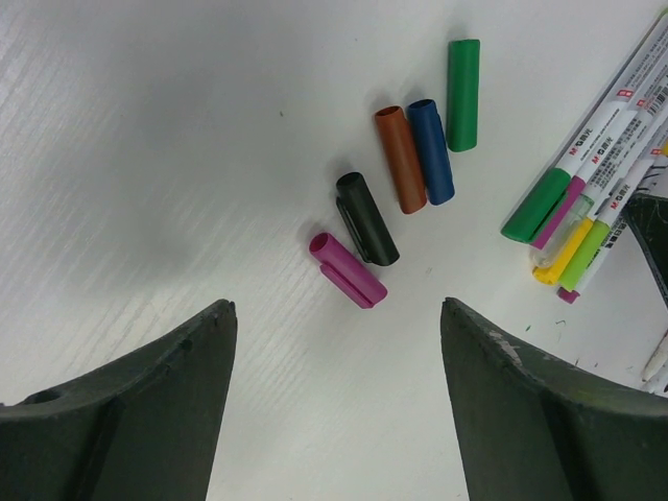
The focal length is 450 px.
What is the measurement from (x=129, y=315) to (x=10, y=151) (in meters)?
0.062

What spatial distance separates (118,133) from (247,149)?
0.040m

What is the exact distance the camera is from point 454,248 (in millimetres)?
215

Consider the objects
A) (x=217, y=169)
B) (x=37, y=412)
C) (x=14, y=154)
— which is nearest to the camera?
(x=37, y=412)

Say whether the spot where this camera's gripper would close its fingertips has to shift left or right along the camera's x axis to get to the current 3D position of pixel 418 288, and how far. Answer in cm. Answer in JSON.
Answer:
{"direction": "right", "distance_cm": 3.9}

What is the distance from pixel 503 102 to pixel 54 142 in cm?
17.1

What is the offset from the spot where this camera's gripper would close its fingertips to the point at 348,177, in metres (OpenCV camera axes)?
(0.004, -0.047, 0.022)

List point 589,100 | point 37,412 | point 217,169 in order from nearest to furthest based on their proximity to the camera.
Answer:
point 37,412, point 217,169, point 589,100

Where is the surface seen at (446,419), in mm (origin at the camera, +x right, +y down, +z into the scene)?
(66, 99, 263)

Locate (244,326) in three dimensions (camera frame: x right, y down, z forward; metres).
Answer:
(-0.035, 0.030, 0.180)

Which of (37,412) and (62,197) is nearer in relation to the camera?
(37,412)

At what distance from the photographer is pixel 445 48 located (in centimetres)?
17.4

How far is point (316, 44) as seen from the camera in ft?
0.498

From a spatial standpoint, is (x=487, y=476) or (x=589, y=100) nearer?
(x=487, y=476)

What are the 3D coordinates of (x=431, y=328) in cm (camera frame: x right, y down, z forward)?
(5.0, 4.0, 22.9)

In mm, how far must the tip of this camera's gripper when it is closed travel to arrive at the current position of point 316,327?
50

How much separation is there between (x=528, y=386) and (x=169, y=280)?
123 mm

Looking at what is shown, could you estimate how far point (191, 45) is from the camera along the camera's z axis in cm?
13.6

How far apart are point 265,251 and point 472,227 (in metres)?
0.103

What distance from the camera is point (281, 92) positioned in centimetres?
15.2

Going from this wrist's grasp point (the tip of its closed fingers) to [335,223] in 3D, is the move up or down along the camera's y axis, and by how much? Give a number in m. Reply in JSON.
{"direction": "up", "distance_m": 0.030}

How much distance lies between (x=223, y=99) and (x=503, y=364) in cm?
11.4

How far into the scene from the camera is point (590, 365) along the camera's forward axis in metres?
0.318

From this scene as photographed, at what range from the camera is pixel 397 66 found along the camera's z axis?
0.167m

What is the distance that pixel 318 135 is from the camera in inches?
6.45

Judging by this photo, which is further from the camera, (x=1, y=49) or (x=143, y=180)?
(x=143, y=180)

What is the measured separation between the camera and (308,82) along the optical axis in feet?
0.510
